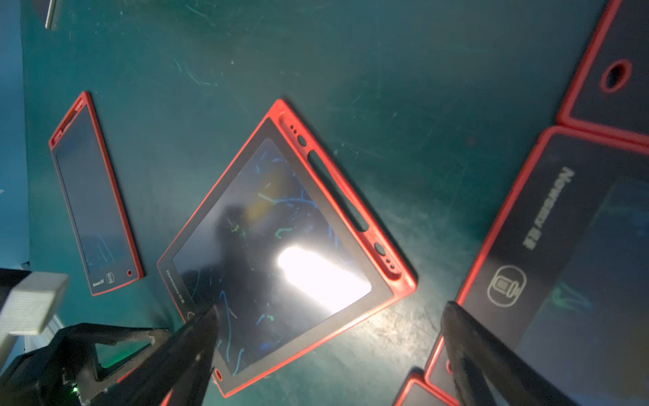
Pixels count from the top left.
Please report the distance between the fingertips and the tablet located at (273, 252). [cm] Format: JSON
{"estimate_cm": 9.5}
